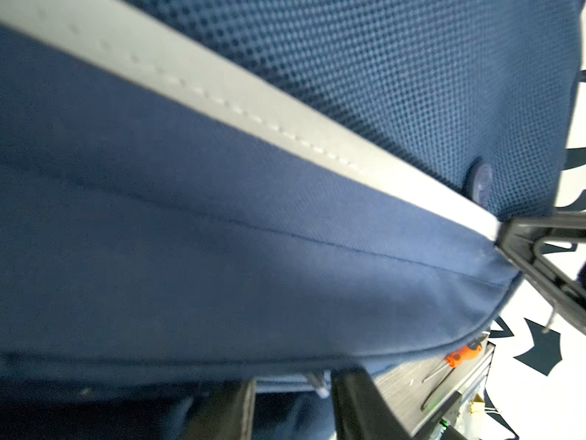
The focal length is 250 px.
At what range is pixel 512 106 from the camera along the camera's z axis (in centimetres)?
9.9

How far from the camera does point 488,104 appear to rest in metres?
0.089

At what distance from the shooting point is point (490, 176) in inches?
4.16

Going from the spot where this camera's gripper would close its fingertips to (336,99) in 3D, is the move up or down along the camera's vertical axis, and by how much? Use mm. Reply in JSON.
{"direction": "up", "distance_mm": 74}

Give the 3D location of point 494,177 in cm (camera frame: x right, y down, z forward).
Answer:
(8.8, -1.8, 10.8)

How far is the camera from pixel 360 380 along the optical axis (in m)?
0.071

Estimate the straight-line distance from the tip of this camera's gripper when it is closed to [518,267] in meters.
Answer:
0.115

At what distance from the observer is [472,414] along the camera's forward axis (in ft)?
1.868

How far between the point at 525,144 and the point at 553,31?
0.132ft

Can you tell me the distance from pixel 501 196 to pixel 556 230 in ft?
0.094

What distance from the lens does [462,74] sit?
0.074 m

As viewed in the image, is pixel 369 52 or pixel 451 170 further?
pixel 451 170

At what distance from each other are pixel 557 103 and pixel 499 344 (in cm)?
71.2

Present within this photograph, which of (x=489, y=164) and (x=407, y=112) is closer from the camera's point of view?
(x=407, y=112)

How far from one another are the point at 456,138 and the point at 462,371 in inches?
22.61

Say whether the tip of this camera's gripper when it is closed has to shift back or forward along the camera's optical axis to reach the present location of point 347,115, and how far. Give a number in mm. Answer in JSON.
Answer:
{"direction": "back", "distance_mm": 37}

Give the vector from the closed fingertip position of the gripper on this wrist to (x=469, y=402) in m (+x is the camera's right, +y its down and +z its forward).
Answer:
(0.390, 0.327, 0.465)

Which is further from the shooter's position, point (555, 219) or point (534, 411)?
point (534, 411)

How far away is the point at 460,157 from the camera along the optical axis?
0.091 metres

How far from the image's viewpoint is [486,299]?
12.6 cm

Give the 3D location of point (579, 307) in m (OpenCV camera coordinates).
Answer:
(0.128, 0.036, 0.113)

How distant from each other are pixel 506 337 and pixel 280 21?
80.6 centimetres

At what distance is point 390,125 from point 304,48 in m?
0.032

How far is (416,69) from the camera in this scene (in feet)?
0.211

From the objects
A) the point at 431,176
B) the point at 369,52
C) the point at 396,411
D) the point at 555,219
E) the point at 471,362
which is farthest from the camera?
the point at 471,362

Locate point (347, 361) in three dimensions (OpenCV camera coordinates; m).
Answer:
(0.017, 0.041, 0.078)

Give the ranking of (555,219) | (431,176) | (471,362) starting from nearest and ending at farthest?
(431,176), (555,219), (471,362)
